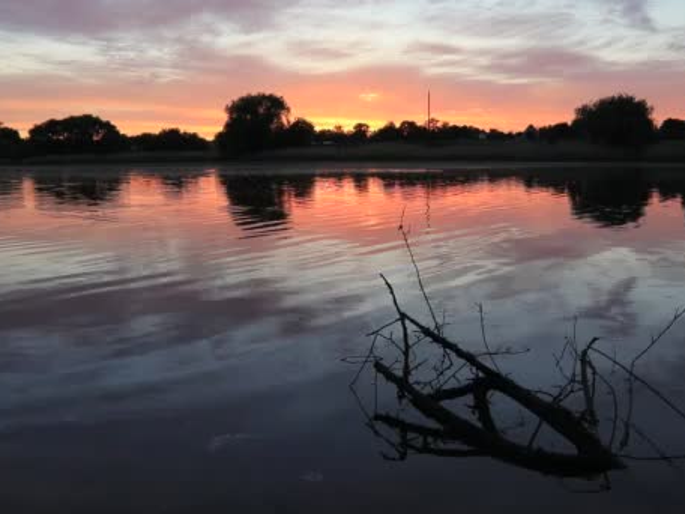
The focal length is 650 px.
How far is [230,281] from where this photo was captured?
13180 millimetres

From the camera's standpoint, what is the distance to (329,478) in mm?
5528

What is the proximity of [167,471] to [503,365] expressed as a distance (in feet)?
14.4

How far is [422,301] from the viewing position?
1147 cm

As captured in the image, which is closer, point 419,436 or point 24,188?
point 419,436

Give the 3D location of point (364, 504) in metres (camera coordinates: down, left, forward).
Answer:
(1.97, -0.17, 5.17)

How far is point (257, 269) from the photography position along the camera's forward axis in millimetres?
14435

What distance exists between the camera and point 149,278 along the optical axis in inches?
539

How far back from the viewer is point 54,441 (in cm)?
620

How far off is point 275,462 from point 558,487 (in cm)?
242

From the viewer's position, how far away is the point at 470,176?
62.3 meters

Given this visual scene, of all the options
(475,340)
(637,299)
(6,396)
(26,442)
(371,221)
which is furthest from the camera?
(371,221)

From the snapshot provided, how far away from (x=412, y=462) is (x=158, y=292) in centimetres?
777

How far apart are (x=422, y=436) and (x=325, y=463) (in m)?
1.08

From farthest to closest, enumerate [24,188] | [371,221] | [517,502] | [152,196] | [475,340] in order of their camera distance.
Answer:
[24,188], [152,196], [371,221], [475,340], [517,502]

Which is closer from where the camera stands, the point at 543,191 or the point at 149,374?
the point at 149,374

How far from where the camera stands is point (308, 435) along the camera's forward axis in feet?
20.8

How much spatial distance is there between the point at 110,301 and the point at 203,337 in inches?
121

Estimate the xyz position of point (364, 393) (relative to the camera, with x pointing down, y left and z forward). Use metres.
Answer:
(1.55, -0.25, 7.40)

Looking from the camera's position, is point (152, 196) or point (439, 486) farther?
point (152, 196)

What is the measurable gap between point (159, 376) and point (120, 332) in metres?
2.10

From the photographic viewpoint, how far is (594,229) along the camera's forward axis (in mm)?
21411

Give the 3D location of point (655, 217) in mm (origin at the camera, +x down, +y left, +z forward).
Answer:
(-1541, -12124, 25088)
